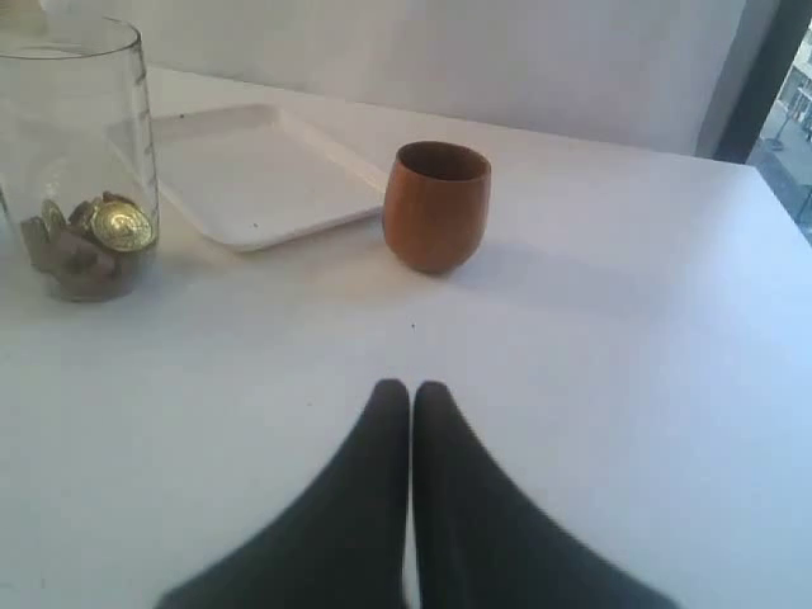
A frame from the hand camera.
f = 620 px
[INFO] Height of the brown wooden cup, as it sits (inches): 3.1
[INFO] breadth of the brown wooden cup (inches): 2.7
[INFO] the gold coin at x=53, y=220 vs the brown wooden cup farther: brown wooden cup
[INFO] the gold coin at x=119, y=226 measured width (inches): 1.1
